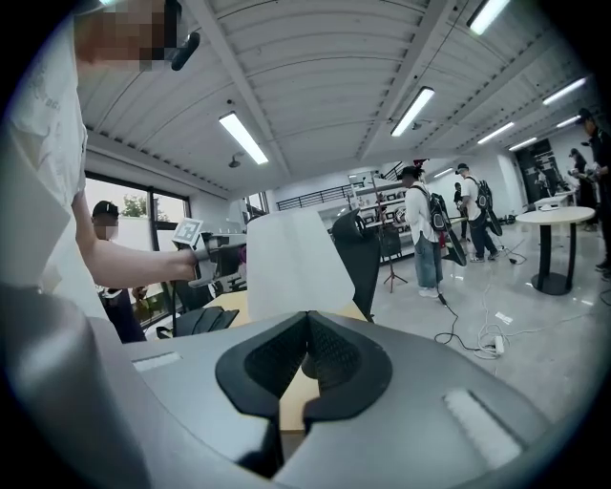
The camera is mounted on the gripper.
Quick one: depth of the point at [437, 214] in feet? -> 4.0
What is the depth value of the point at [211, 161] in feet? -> 7.5
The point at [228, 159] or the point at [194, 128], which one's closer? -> point at [194, 128]
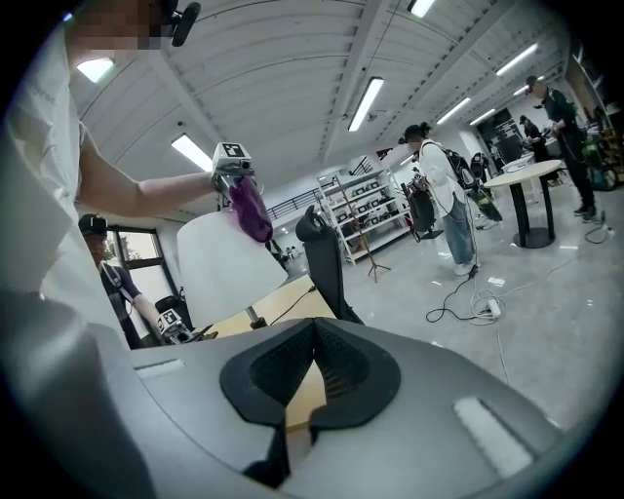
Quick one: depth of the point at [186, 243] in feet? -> 0.6
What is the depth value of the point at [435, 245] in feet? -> 7.0
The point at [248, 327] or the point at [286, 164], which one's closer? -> point at [248, 327]
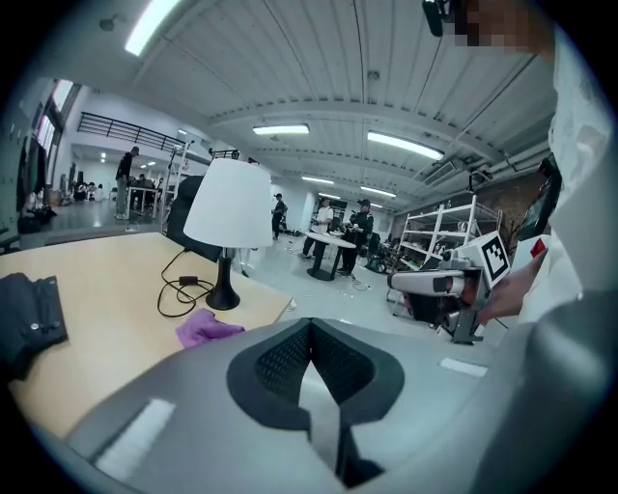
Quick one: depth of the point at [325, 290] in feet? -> 7.2
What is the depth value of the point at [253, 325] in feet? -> 1.1
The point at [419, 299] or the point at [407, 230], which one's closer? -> point at [419, 299]
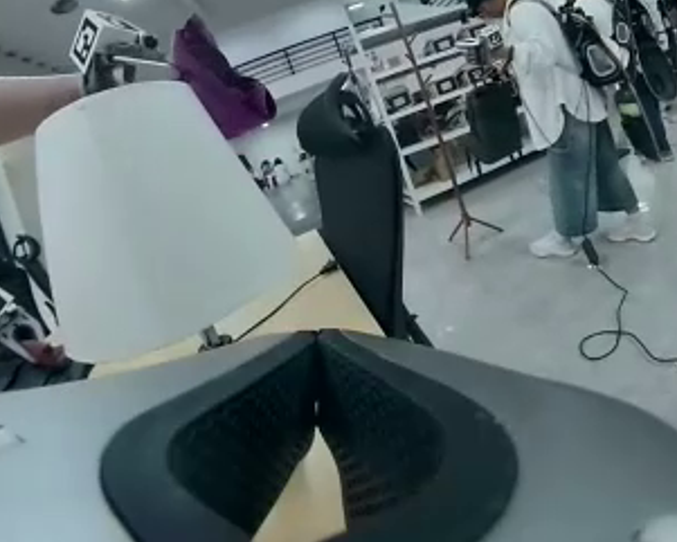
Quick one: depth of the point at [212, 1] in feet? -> 8.7
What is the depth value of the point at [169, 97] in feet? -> 0.7
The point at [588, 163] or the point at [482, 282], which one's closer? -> point at [588, 163]
